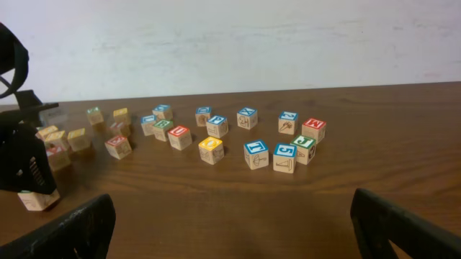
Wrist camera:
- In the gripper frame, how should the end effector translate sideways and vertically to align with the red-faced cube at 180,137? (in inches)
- left 3.4 inches, down 4.5 inches
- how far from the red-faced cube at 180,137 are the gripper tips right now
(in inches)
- approximately 12.9 inches
